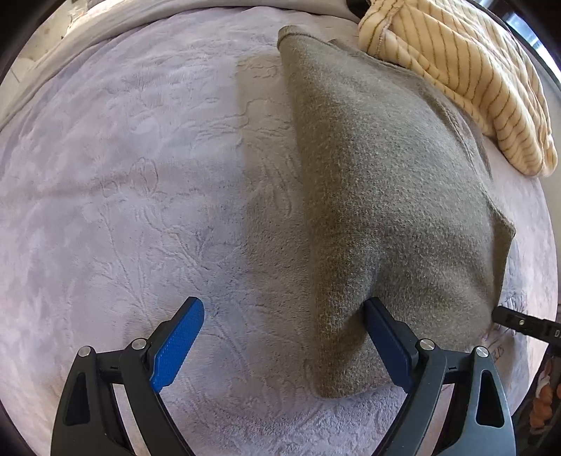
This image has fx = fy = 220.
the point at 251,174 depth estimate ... 13.5 centimeters
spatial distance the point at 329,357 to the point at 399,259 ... 6.2 centimeters
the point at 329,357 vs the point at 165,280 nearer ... the point at 329,357
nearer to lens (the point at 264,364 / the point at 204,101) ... the point at 264,364
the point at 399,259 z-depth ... 10.1 centimeters
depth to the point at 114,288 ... 11.0 centimeters
